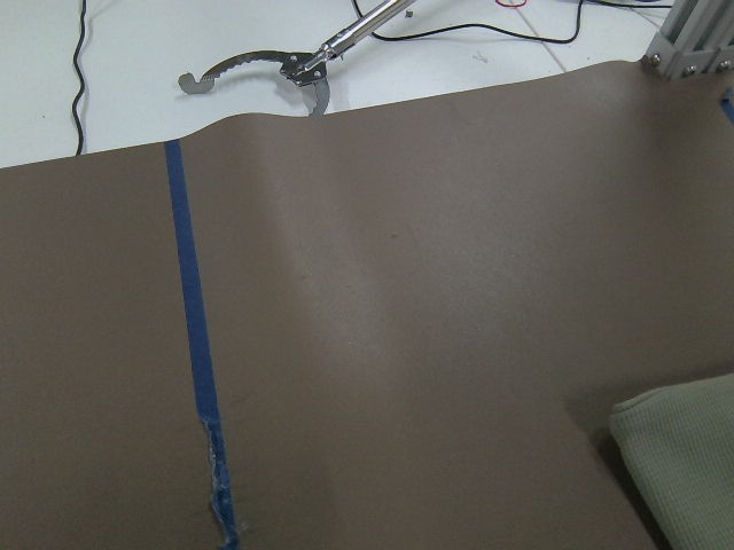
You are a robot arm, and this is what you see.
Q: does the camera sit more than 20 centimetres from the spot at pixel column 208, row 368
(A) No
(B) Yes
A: B
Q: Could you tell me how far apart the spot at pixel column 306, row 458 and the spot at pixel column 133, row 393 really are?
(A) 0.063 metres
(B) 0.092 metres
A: B
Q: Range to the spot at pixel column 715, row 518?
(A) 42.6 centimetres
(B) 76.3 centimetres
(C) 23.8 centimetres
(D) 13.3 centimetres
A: C
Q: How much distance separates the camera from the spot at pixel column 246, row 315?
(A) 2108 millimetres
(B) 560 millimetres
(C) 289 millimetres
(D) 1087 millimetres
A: C
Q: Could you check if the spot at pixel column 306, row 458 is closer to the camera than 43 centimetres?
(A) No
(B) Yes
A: B
